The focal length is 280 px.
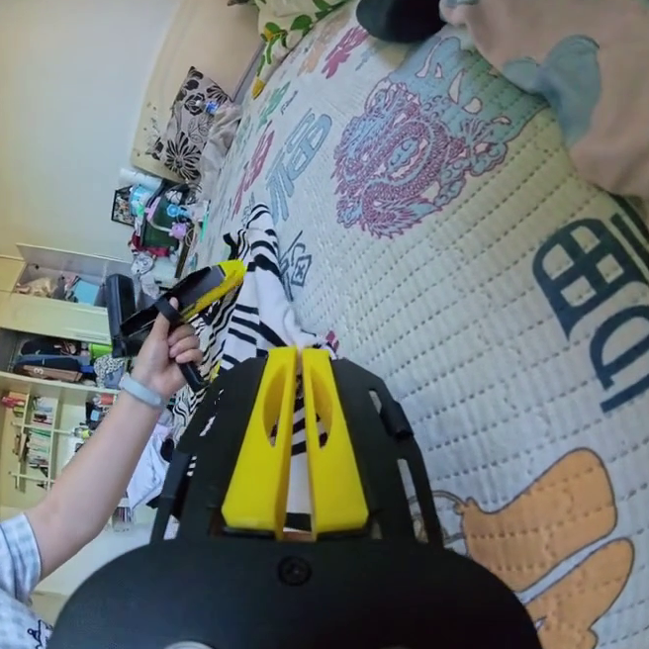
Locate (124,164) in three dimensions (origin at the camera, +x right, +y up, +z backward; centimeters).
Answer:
(-125.8, 108.7, -137.2)

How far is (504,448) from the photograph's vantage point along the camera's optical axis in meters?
0.07

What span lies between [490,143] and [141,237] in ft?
6.54

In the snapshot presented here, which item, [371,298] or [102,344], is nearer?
[371,298]

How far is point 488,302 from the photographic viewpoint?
0.304ft

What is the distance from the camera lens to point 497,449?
3.00 inches

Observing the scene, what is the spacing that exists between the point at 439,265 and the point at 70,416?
2846 millimetres

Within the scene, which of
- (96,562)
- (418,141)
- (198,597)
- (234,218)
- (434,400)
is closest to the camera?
(198,597)

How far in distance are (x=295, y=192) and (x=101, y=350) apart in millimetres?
2408

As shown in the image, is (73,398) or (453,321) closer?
(453,321)

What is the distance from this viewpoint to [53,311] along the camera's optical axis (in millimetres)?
1652

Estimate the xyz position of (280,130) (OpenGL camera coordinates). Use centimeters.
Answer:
(-5.9, 29.1, -36.1)

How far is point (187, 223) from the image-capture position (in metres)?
1.48

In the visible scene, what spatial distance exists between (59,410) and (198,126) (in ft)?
8.00

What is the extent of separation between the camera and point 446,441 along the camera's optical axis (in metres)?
0.09

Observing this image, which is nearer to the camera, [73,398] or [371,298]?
[371,298]

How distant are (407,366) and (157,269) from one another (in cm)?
203.2

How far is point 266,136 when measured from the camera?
432 millimetres

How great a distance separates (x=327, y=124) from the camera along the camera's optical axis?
0.749ft

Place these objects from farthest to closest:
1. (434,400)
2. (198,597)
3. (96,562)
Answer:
(96,562)
(434,400)
(198,597)

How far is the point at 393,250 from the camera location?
0.446 ft

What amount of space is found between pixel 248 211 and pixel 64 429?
264.1cm

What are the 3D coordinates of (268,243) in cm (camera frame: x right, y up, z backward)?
(-5.1, 7.6, -25.4)
